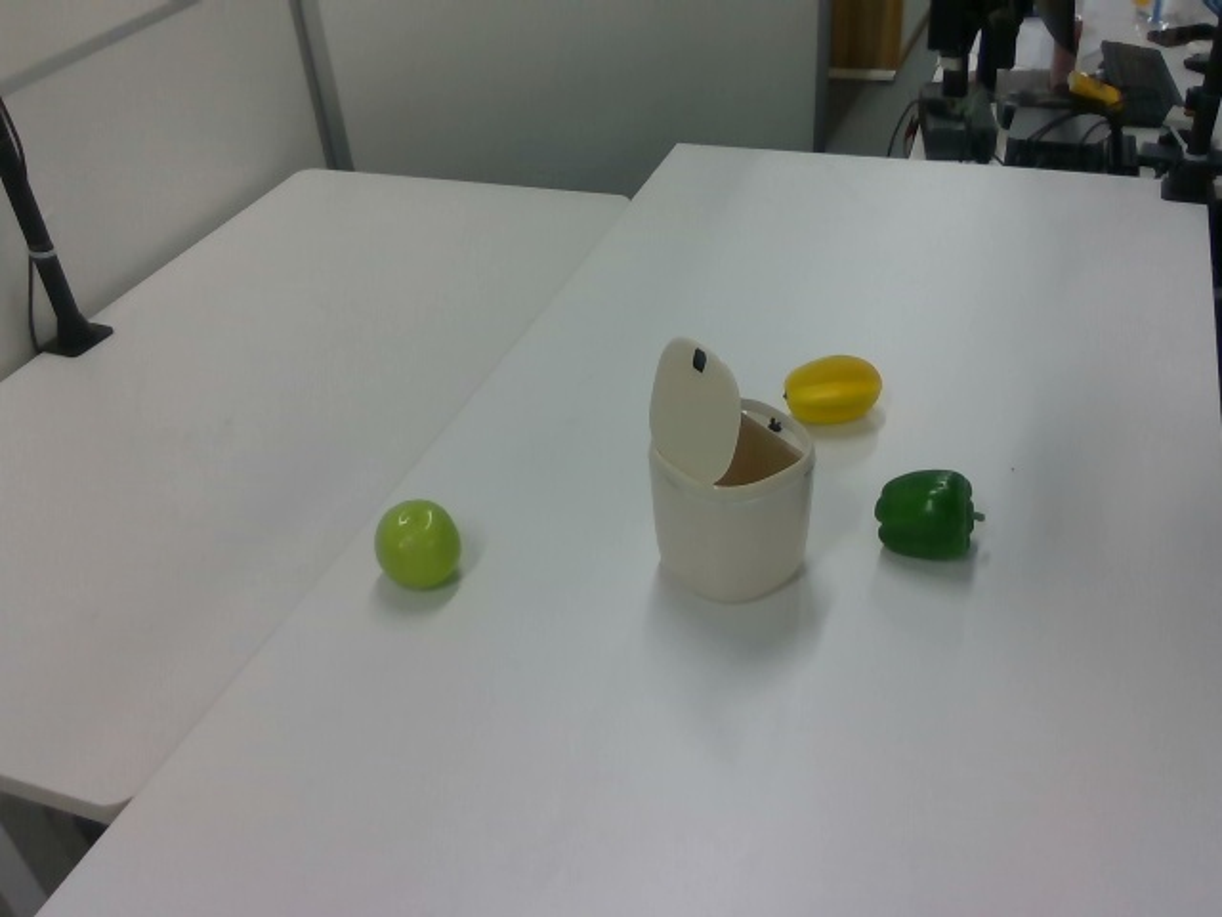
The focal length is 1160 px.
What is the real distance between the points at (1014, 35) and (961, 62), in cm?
9.3
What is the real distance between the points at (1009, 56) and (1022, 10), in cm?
4.1
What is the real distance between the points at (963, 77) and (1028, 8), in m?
0.12
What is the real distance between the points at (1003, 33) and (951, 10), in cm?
12.4
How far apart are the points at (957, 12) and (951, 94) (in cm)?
8.0
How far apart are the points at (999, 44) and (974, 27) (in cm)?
9.6
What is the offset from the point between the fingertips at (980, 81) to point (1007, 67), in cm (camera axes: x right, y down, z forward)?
3.2, -2.0, 2.2
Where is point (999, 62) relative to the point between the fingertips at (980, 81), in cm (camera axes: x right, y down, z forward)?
2.6, -2.6, 2.4
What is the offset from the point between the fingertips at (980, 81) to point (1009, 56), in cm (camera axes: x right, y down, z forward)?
3.2, -2.8, 1.5
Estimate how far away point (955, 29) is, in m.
0.99
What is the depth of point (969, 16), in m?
1.02
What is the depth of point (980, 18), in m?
1.00
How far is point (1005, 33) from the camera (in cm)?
107.9
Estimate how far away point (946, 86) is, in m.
1.03
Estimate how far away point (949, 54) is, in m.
1.00
